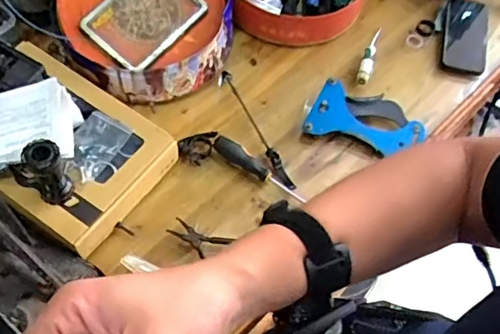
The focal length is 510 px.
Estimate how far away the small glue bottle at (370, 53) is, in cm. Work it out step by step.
Endpoints: (378, 29), (360, 85)
Physical size ≈ 10.6 cm
Apparent size = √((378 - 360)² + (85 - 29)²) = 59 px
Depth = focal length × physical size / apparent size = 510 × 10.6 / 59 = 91.6 cm
